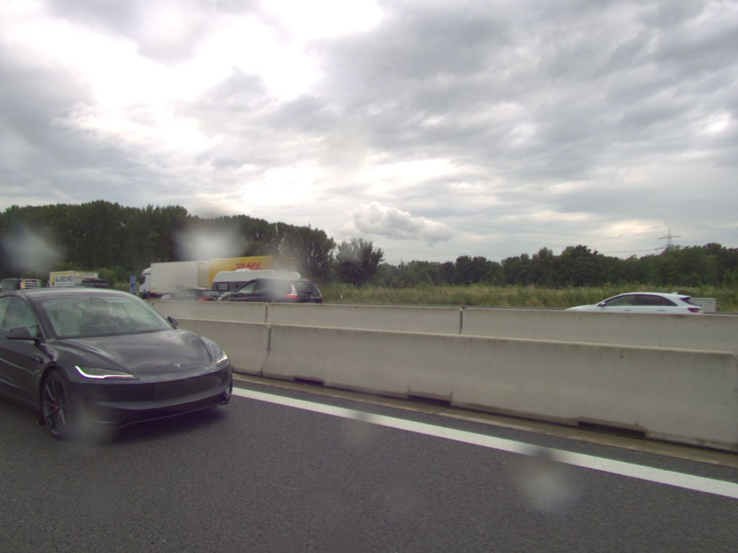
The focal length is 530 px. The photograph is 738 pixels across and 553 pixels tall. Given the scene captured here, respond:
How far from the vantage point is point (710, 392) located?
5.00 meters

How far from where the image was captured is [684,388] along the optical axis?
508 centimetres

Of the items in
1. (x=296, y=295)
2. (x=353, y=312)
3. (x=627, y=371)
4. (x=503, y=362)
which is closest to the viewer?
(x=627, y=371)

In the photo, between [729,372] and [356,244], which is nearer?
[729,372]

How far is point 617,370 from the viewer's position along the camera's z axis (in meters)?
5.42

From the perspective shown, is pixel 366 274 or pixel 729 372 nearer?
pixel 729 372

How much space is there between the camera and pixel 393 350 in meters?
6.97

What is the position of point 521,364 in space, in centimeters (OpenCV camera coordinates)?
(165, 94, 597)

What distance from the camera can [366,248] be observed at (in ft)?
234

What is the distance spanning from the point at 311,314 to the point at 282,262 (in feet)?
78.0

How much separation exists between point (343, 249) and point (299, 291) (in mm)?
54695

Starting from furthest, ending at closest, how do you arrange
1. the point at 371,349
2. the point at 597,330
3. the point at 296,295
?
the point at 296,295
the point at 597,330
the point at 371,349

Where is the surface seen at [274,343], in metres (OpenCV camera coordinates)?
(-1.49, 1.03, 8.30)

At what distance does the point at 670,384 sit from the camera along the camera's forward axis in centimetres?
519

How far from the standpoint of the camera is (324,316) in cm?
1354

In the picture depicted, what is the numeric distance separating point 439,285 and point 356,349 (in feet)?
222

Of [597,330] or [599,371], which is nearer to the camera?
[599,371]

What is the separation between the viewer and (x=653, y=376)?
5261mm

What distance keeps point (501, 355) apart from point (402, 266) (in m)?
64.4

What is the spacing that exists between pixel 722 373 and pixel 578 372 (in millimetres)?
1169

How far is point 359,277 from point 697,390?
65.5m

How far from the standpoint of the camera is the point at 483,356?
6.24m

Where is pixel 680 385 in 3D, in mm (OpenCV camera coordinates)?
(2839, 971, 5130)
